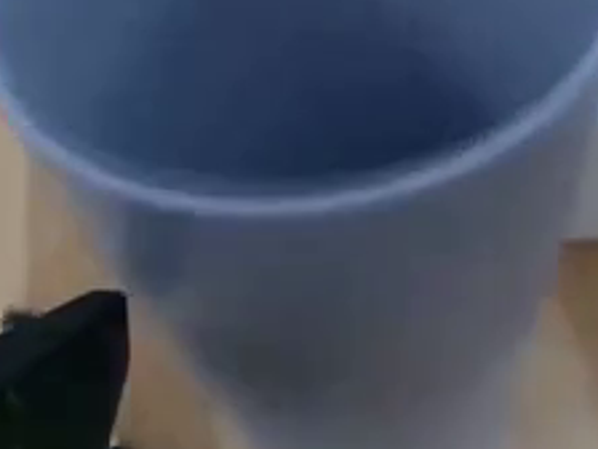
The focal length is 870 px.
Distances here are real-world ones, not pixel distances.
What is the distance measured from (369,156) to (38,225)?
0.123 m

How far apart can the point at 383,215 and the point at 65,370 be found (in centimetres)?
3.6

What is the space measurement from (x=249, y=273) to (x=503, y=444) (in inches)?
4.65

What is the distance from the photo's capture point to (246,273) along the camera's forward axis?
0.094m

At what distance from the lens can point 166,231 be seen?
0.300 ft

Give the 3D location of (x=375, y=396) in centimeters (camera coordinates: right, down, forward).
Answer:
(1.1, 2.4, 12.3)

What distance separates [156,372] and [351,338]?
0.122m

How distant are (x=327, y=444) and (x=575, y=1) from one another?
7.9 centimetres

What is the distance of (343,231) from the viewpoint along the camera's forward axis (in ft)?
0.285

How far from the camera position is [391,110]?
0.157 meters

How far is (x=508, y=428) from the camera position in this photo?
19.6cm

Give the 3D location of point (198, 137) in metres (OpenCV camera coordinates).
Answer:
(-0.017, -0.015, 0.149)

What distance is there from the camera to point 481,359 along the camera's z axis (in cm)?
12.4

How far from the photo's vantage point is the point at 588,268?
21.8cm

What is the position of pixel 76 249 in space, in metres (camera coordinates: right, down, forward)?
(-0.061, 0.007, 0.245)

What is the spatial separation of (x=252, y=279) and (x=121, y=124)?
4.9cm

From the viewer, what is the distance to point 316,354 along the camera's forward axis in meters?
0.110

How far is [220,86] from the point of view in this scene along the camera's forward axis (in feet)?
0.483
